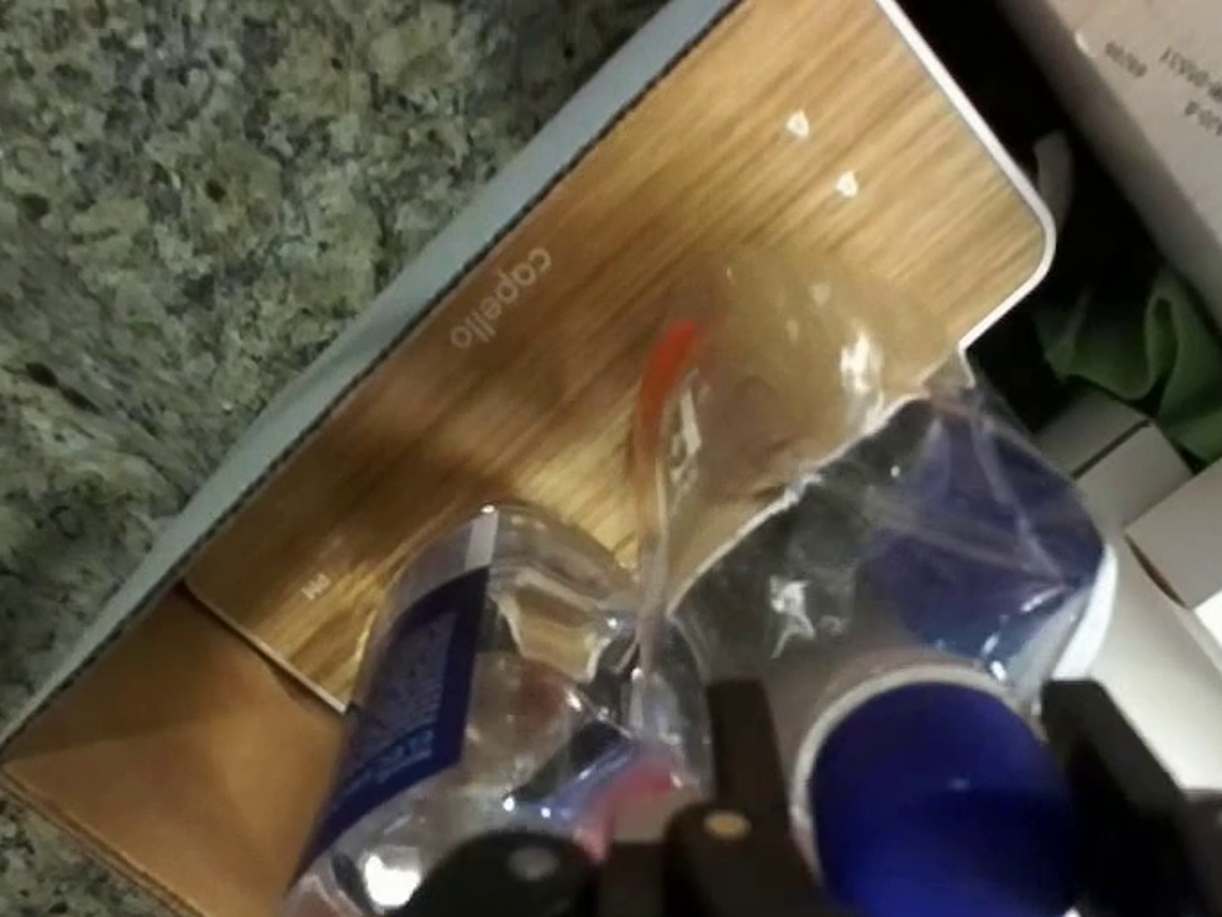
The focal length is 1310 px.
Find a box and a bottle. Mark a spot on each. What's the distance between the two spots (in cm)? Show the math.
Box: at (769, 127), depth ≈ 28.0 cm
Bottle: at (879, 560), depth ≈ 18.2 cm
Difference across the image ≈ 9.9 cm
Depth difference = 28.0 - 18.2 = 9.8 cm
Total distance = √(difference across the image² + depth difference²) = √(9.9² + 9.8²) = 13.9 cm
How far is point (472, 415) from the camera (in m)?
0.30
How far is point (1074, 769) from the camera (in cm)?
15.7
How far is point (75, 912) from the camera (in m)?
0.41
